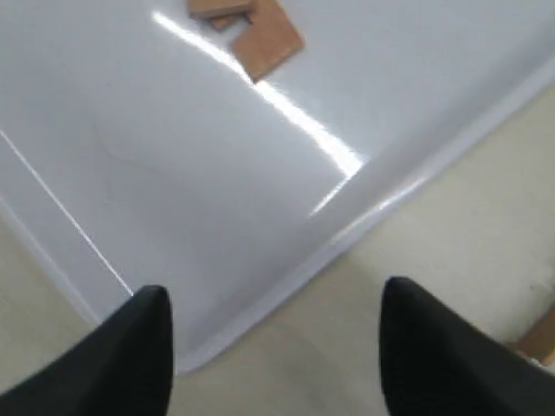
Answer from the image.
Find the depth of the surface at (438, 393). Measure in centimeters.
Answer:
8.7 centimeters.
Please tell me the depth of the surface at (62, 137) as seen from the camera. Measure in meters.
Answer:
0.223 meters.
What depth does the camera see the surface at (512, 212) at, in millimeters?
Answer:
214 millimeters.
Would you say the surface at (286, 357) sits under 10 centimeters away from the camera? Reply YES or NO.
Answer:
NO.
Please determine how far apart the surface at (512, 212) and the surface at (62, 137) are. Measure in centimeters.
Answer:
18.3 centimeters.
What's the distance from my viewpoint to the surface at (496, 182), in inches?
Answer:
8.4 inches.
